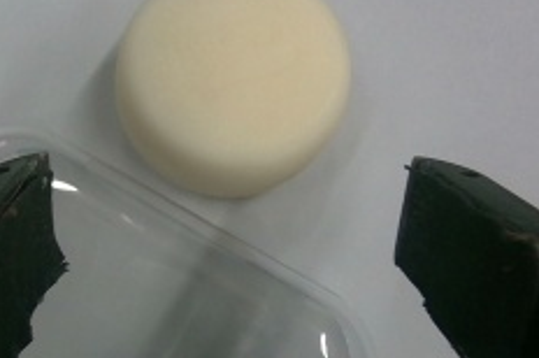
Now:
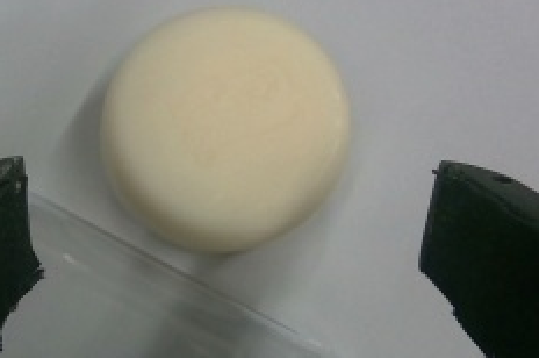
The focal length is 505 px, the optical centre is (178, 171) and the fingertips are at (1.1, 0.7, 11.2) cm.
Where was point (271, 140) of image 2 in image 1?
[274, 83]
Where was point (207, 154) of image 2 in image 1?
[214, 92]
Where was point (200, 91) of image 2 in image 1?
[210, 36]
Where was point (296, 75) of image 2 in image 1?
[300, 25]
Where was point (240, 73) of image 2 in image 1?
[247, 21]
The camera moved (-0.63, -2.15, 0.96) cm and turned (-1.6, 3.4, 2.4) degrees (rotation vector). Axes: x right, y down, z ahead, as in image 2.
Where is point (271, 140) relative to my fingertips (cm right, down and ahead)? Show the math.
Same point in image 1: (274, 83)
Lens distortion: small
Corrected for the turn = (274, 83) rotated by (1.6, -3.4, -2.4) degrees = (240, 66)
Parallax in y = 66 − 140 = -74 px
Pixels from centre = 66 − 171 = -105 px
Depth = (focal length × move down − pixels from centre × move ahead) / parallax = (505 × (-2.15) − (-105) × 0.96) / (-74) = (-1085.75 − (-100.8)) / (-74) = -984.95 / (-74) = 13.3 cm
Right of the camera = (x − centre x) × depth / focal length = (271 − 178) × 13.3 / 505 = 2.4 cm
Down from the camera = (y − centre y) × depth / focal length = (140 − 171) × 13.3 / 505 = -0.8 cm
From the fingertips = (right, down, depth) − fingertips = (2.4, -0.8, 13.3) − (1.1, 0.7, 11.2) = (1.3, -1.5, 2.1) cm
If I closed now, would that point be between the fingertips? no
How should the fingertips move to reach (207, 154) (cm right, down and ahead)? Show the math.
Same point in image 1: (214, 92)
Lens distortion: small
Corrected for the turn = (214, 92) rotated by (1.6, -3.4, -2.4) degrees = (180, 77)
Parallax in y = 77 − 154 = -77 px
Pixels from centre = 77 − 171 = -94 px
Depth = (focal length × move down − pixels from centre × move ahead) / parallax = (505 × (-2.15) − (-94) × 0.96) / (-77) = (-1085.75 − (-90.24)) / (-77) = -995.51 / (-77) = 12.9 cm
Right of the camera = (x − centre x) × depth / focal length = (207 − 178) × 12.9 / 505 = 0.7 cm
Down from the camera = (y − centre y) × depth / focal length = (154 − 171) × 12.9 / 505 = -0.4 cm
From the fingertips = (right, down, depth) − fingertips = (0.7, -0.4, 12.9) − (1.1, 0.7, 11.2) = (-0.4, -1.1, 1.7) cm
If I closed now, would that point be between the fingertips? no
